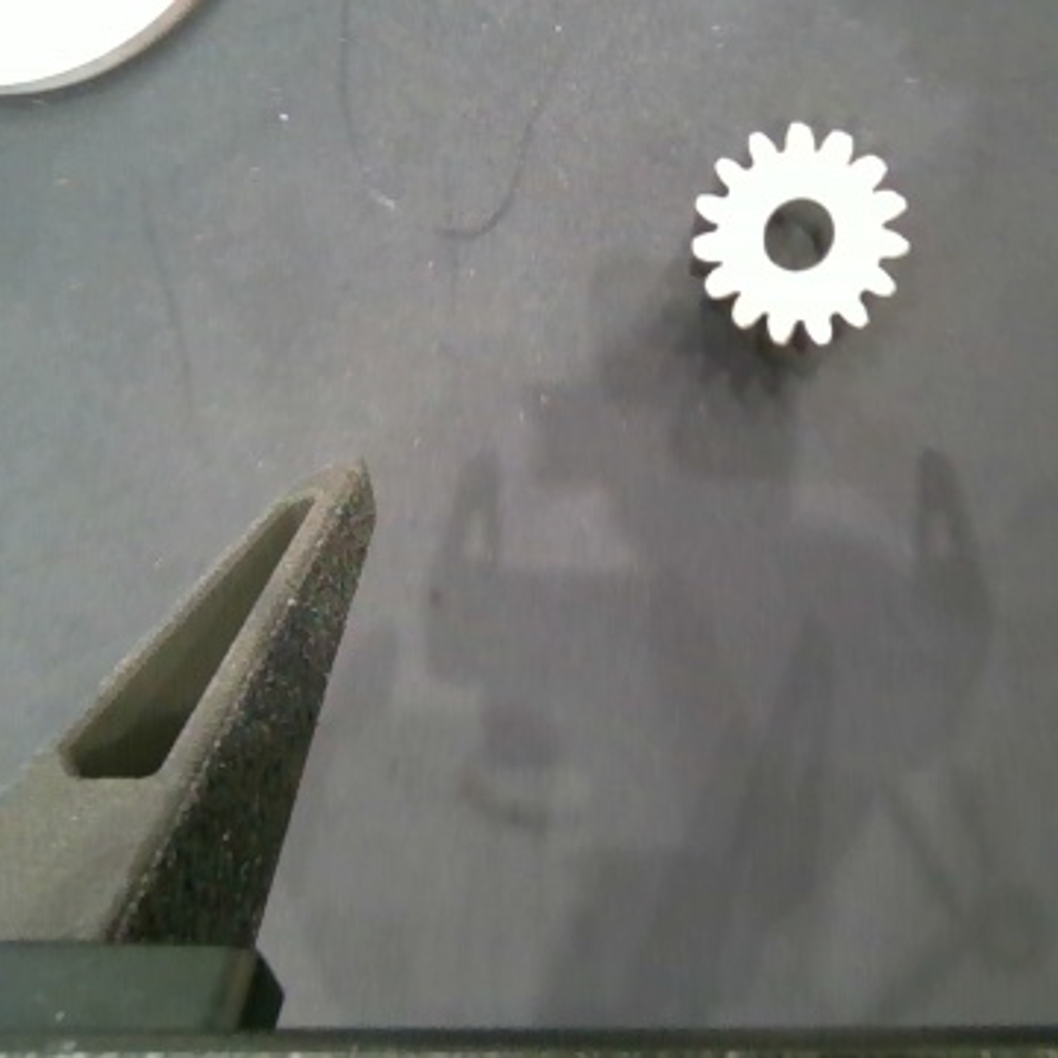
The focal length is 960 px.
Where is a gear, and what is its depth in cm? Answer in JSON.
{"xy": [812, 192], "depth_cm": 18.7}
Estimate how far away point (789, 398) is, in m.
0.218
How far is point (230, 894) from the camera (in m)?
0.083
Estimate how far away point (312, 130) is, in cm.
21.3
